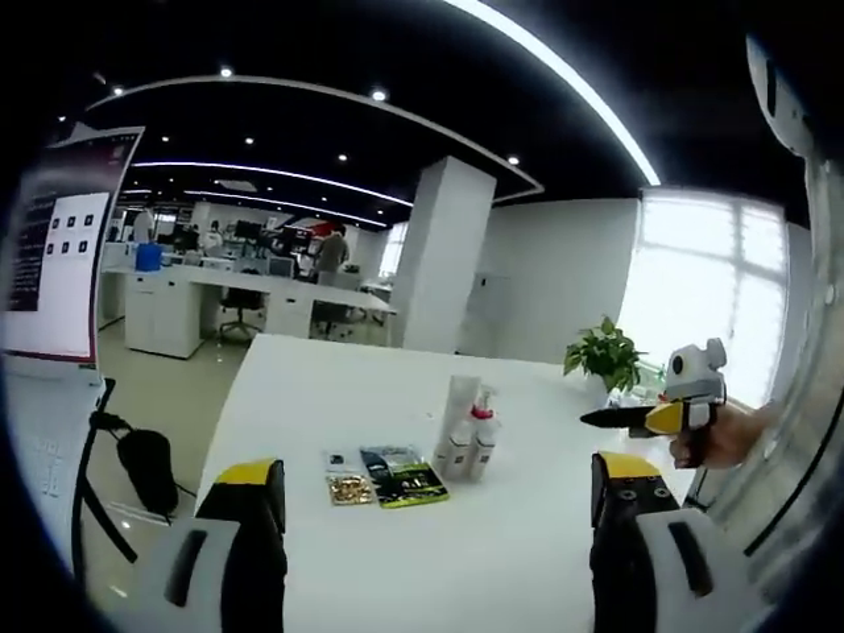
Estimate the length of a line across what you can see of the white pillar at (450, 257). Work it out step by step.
Actual span ≈ 84.4 cm
Edge pixels: (404, 246), (476, 264)
Span in the image = sqrt((476 - 404)^2 + (264 - 246)^2) = 74 px
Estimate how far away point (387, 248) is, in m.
5.588
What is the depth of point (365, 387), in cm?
75.6
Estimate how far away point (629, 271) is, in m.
2.177
